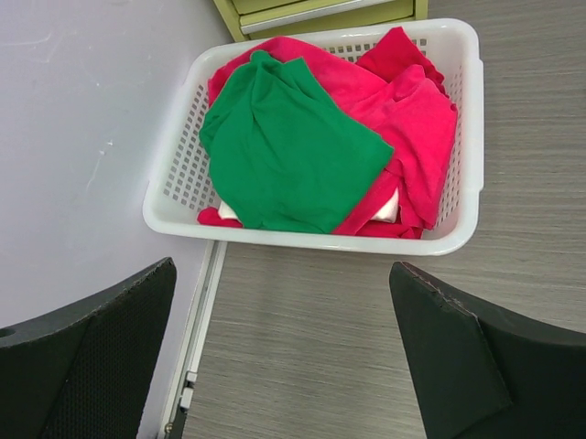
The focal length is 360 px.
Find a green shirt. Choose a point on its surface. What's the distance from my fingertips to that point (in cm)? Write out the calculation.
Where the fingertips would meet: at (285, 265), depth ≈ 14.9 cm
Green shirt: at (294, 162), depth ≈ 37.1 cm
Forward = object depth − fingertip depth = 37.1 − 14.9 = 22.2 cm
Right of the fingertips ≈ 0.4 cm
Down from the fingertips ≈ -7.9 cm
Total distance = √(forward² + right² + down²) = √(22.2² + 0.4² + (-7.9)²) = 23.6 cm
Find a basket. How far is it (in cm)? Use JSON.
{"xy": [179, 191], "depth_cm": 44.5}
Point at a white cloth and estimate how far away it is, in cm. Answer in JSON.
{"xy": [387, 212], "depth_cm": 37.3}
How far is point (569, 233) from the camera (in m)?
0.365
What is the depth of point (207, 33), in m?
0.505
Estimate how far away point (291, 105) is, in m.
0.376
